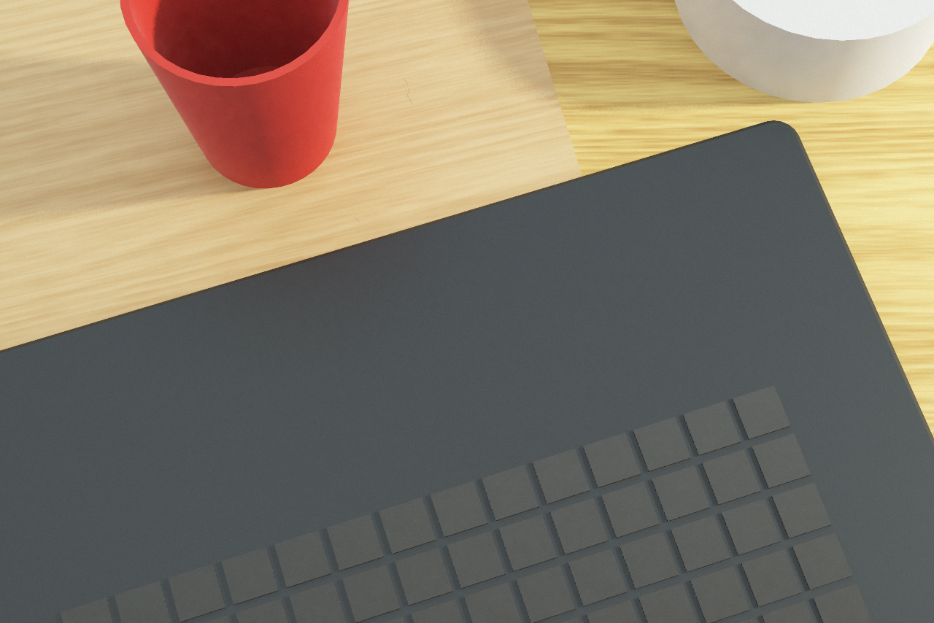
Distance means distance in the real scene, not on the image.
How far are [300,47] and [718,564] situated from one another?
25.0 centimetres

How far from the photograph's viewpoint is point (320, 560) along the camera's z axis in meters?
0.598

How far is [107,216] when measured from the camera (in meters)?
0.660

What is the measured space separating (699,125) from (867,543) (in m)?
0.177

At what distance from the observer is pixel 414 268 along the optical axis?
0.640m

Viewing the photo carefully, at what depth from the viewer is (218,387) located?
623 mm

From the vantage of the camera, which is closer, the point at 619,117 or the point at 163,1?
the point at 163,1

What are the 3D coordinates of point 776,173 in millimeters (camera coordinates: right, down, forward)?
(117, -52, 654)

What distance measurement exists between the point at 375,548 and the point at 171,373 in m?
0.099

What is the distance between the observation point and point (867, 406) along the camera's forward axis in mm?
620

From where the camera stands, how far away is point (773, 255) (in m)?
0.641

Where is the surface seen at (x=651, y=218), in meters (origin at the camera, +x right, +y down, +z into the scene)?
(0.069, -0.035, 0.647)

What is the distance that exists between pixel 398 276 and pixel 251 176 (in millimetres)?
69

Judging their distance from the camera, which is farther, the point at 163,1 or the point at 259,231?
the point at 259,231

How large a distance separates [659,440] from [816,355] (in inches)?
2.64

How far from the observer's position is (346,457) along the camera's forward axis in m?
0.613

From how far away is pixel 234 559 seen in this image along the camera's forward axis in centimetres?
59.9

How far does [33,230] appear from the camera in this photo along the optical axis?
658mm

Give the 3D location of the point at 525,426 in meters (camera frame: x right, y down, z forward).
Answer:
(0.021, 0.041, 0.617)

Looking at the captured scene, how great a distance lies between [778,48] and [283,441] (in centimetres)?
23.5
